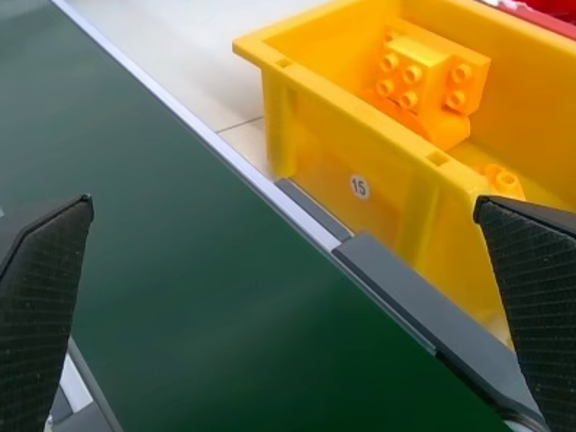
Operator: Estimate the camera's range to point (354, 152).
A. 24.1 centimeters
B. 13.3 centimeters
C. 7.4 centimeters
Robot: A. 24.1 centimeters
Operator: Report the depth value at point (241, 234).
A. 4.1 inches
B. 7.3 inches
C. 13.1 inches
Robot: B. 7.3 inches
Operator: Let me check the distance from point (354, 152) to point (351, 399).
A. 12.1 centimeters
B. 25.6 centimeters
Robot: A. 12.1 centimeters
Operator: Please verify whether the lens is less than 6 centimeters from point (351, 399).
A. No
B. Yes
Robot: A. No
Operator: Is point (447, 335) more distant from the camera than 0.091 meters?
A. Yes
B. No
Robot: A. Yes
